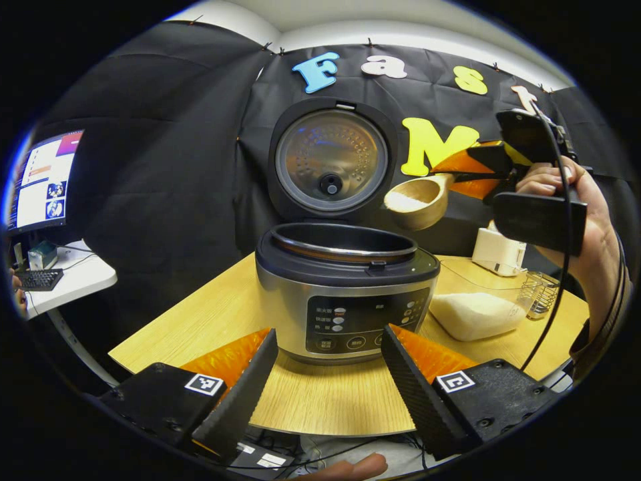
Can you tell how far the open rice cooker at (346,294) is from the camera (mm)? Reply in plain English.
About 161 mm.
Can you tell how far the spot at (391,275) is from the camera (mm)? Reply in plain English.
About 167 mm.
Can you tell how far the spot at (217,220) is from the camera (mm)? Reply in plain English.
About 777 mm.
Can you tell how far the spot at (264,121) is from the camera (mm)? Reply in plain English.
About 756 mm.
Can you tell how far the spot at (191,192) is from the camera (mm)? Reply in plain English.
About 691 mm.
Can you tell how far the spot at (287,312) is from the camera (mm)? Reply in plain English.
About 176 mm.
